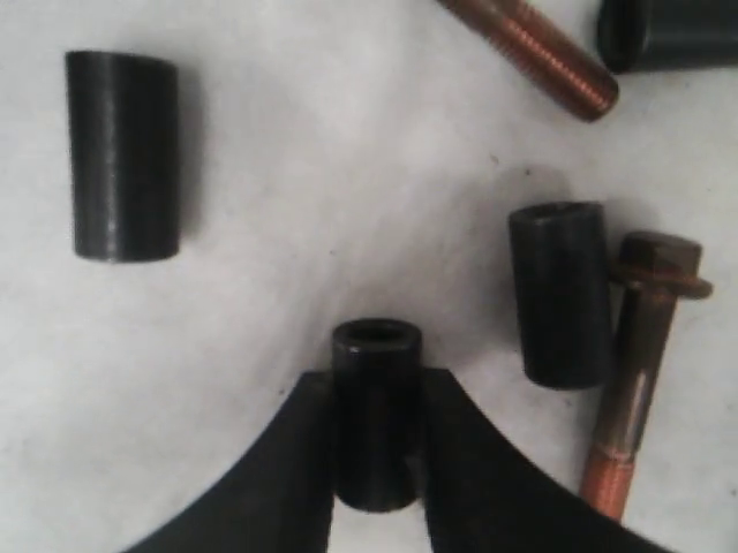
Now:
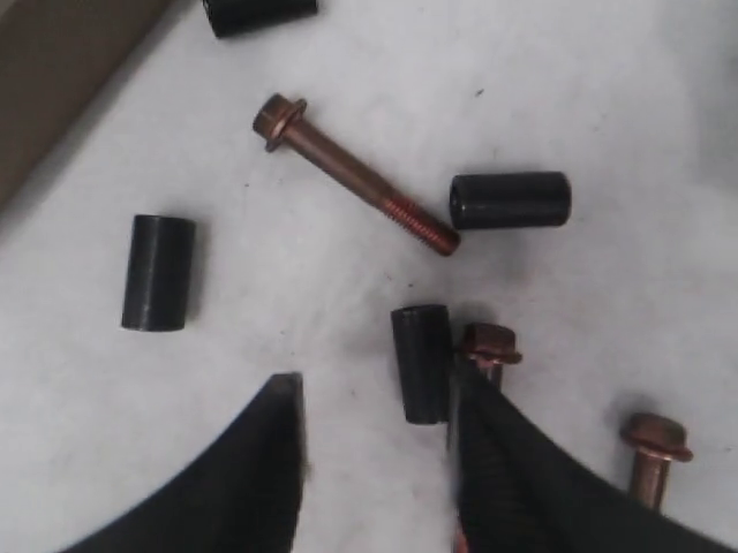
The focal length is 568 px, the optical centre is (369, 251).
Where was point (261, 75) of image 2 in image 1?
out of view
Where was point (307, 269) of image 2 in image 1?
[366, 151]
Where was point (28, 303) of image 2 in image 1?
out of view
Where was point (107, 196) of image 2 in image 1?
[21, 33]
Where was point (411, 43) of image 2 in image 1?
out of view
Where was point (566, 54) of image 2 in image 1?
out of view
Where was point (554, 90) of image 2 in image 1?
out of view
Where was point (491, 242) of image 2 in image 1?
[657, 97]
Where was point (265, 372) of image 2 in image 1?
[309, 312]
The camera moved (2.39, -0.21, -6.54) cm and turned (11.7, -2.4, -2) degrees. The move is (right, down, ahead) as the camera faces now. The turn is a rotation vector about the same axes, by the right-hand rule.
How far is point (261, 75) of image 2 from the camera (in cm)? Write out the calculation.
Match in image 1: out of view, so can't triangulate
Depth by eye ≈ 17.8 cm
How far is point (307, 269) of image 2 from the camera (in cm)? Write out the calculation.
Match in image 1: (366, 151)
Lens distortion: small
Corrected for the turn = (366, 151) rotated by (-11.7, 2.4, 2) degrees = (391, 268)
Parallax in x = 391 − 307 = 84 px
Pixels from centre = 391 − 369 = 22 px
Depth = (focal length × move right − pixels from centre × move ahead) ÷ parallax = (568 × 2.39 − 22 × (-6.54)) ÷ 84 = (1357.52 − (-143.88)) ÷ 84 = 1501.4 ÷ 84 = 17.9 cm
